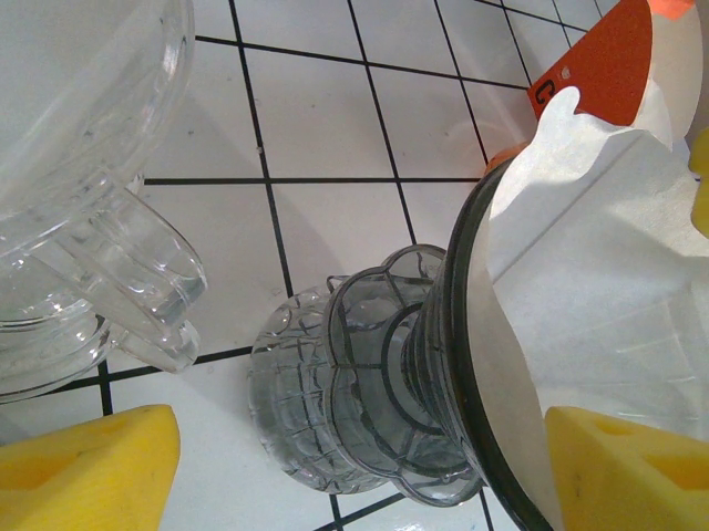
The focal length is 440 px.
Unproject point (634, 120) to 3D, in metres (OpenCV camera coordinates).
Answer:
(0.216, -0.114, 0.333)

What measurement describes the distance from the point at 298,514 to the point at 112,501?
0.178m

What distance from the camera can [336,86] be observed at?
32.0 centimetres

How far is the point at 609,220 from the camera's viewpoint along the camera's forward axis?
0.392 feet

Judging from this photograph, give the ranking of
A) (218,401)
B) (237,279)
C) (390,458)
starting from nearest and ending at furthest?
(390,458)
(218,401)
(237,279)

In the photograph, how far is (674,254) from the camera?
0.407 ft

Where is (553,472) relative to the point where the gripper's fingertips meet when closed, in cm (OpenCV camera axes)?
(3.9, 0.7, -0.6)

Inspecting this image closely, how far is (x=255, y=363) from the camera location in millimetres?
235

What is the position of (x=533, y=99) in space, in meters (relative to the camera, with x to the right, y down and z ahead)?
(0.178, -0.167, 0.428)

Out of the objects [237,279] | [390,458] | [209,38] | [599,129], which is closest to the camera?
[599,129]

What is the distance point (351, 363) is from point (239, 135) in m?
0.177

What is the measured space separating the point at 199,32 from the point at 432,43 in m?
0.205

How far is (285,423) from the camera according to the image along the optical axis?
0.214m

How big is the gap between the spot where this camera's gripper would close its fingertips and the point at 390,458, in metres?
0.072

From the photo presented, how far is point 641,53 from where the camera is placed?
32.4 centimetres

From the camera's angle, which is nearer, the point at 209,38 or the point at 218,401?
the point at 218,401

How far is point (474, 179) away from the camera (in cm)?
36.1

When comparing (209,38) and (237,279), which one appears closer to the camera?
(237,279)

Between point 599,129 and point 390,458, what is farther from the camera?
point 390,458

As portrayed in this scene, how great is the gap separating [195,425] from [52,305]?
8.7cm

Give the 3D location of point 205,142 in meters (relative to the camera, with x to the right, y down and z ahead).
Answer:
(-0.087, -0.075, 0.260)

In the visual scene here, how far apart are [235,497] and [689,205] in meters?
0.220

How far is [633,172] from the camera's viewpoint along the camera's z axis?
11.4 cm

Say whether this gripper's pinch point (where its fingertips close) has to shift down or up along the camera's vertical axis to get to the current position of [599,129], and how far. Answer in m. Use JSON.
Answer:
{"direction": "up", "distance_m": 0.068}

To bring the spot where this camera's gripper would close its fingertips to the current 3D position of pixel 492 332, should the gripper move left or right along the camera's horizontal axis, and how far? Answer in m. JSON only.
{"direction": "right", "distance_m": 0.025}

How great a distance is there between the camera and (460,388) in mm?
80

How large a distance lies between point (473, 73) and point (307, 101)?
184 mm
